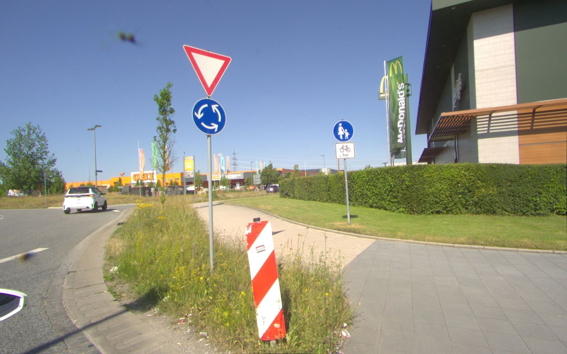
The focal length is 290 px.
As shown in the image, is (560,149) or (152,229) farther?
(560,149)

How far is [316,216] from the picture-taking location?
399 inches

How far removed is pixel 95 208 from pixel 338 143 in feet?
48.6

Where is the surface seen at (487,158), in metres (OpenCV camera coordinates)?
(9.67, -1.07, 13.75)

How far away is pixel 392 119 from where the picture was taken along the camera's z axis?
22177 mm

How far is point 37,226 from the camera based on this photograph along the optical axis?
34.0ft

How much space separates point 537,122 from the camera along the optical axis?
13.0 metres

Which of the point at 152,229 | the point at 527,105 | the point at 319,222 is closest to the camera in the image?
the point at 152,229

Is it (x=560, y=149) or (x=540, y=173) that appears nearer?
(x=540, y=173)

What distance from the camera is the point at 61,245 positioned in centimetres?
701

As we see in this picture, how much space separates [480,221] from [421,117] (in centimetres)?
3193

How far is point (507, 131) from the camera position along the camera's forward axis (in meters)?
13.4

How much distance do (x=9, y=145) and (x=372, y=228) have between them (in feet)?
170

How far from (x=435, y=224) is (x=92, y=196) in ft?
55.4

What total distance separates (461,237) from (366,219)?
3.33 m

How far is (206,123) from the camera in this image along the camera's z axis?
4748 millimetres

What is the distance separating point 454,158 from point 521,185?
14.1 metres

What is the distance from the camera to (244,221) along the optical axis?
1034 centimetres

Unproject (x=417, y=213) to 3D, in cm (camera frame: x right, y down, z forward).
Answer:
(463, 102, 1006)

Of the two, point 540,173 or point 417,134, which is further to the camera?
point 417,134

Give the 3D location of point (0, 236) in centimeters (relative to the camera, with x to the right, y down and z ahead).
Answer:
(-810, 149, 829)

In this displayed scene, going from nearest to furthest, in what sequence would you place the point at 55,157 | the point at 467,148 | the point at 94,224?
the point at 94,224
the point at 467,148
the point at 55,157

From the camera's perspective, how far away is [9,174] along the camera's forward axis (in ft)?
130
